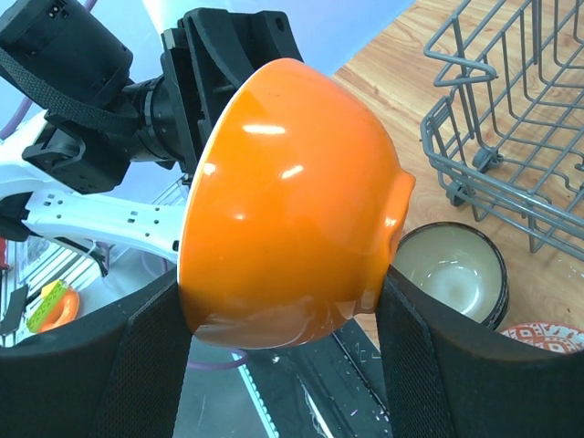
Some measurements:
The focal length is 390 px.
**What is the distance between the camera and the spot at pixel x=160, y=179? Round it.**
about 0.81 metres

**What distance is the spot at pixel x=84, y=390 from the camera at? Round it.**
about 0.07 metres

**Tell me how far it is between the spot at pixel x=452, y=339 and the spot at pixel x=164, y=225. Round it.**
about 0.43 metres

